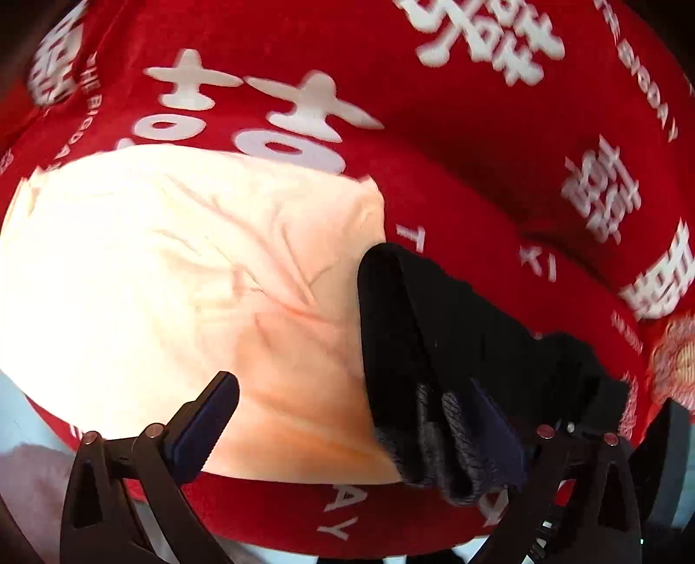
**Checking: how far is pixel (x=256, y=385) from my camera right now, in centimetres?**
17.2 cm

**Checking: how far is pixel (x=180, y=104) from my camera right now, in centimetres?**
24.6 cm

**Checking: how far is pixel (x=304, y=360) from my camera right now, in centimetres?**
18.9 cm

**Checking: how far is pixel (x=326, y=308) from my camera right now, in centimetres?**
20.4 cm

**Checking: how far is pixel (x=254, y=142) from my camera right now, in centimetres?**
24.8 cm

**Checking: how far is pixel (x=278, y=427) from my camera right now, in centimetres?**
16.8 cm

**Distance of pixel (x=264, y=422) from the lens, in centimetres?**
16.7 cm

